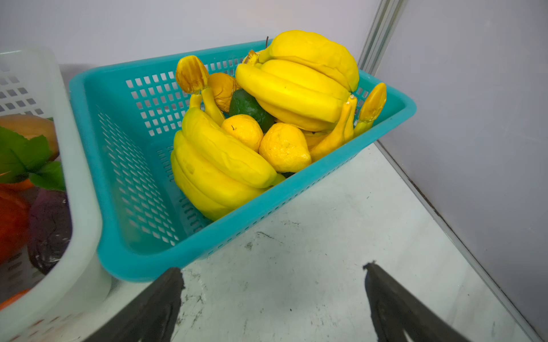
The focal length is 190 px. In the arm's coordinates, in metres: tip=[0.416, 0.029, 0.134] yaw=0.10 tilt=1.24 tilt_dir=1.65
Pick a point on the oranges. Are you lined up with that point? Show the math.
Oranges: at (284, 147)
Where the gripper would land, going straight down: (260, 318)
Offset right in the image ≈ 0.020 m
Offset up in the image ≈ 0.126 m
Image right, in the arm's axes = (cos(yaw), sin(yaw)) = (cos(0.10), sin(0.10)) = (0.995, 0.100)
Image up, in the arm's axes = (-sin(yaw), cos(yaw)) = (-0.100, 0.995)
Move = offset right * image right + offset up * image up = 0.020 * (0.995, 0.100) + 0.126 * (-0.100, 0.995) = (0.007, 0.127) m
New position = tip + move = (0.416, 0.029) + (0.007, 0.127) = (0.423, 0.156) m
Distance to move = sqrt(0.007^2 + 0.127^2) = 0.127 m
Lined up (within 0.02 m)? 0.127 >= 0.02, so no
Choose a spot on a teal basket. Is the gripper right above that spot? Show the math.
Teal basket: at (118, 177)
Where the gripper would land, going straight down: (260, 318)
Offset right in the image ≈ -0.119 m
Offset up in the image ≈ 0.073 m
Image right, in the arm's axes = (cos(yaw), sin(yaw)) = (cos(0.10), sin(0.10)) = (0.995, 0.100)
Image up, in the arm's axes = (-sin(yaw), cos(yaw)) = (-0.100, 0.995)
Move = offset right * image right + offset up * image up = -0.119 * (0.995, 0.100) + 0.073 * (-0.100, 0.995) = (-0.126, 0.061) m
New position = tip + move = (0.416, 0.029) + (-0.126, 0.061) = (0.290, 0.090) m
Distance to move = sqrt((-0.126)^2 + 0.061^2) = 0.140 m
Lined up (within 0.02 m)? 0.140 >= 0.02, so no
